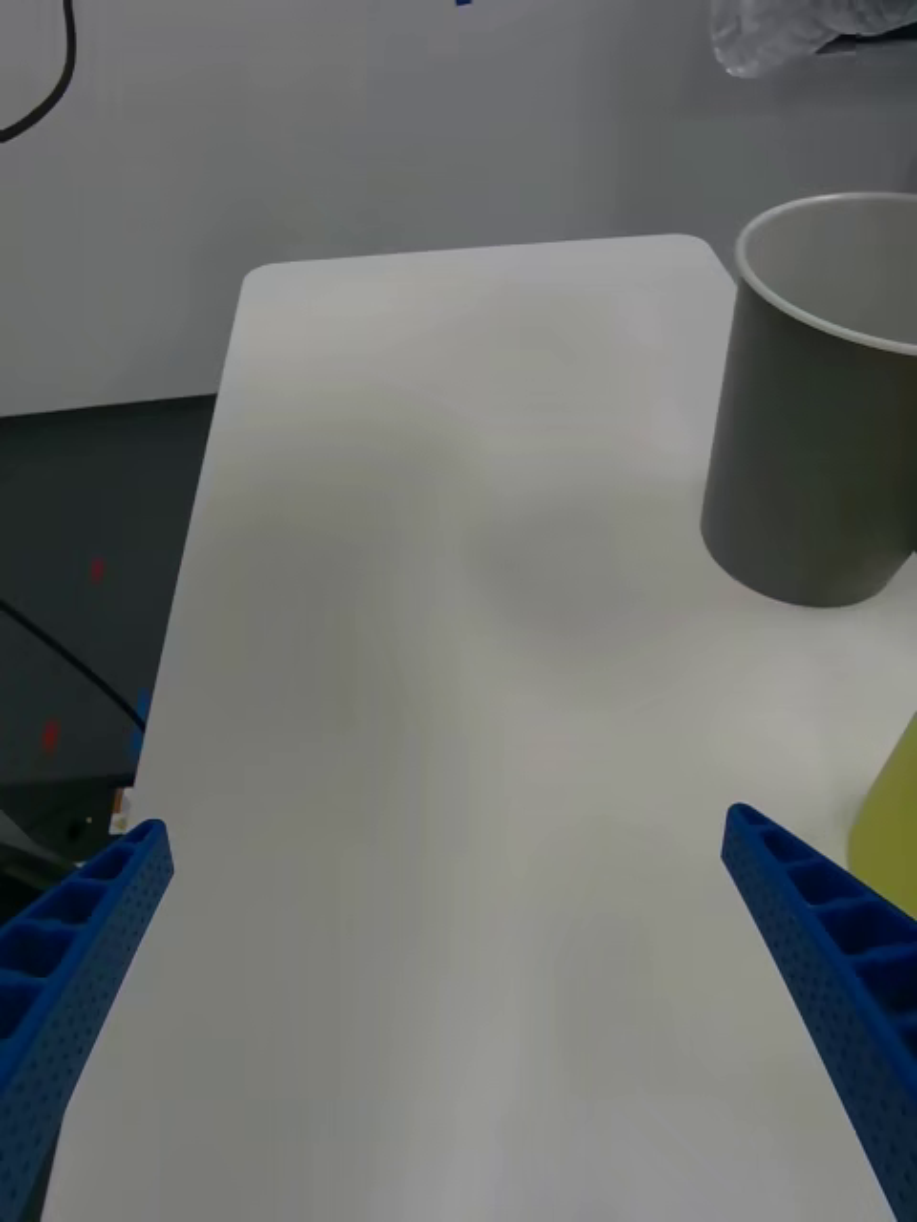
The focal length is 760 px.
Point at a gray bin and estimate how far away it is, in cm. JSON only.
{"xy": [812, 432], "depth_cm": 44.8}
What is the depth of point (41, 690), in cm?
142.9
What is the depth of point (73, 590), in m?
1.546
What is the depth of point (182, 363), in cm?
183.0
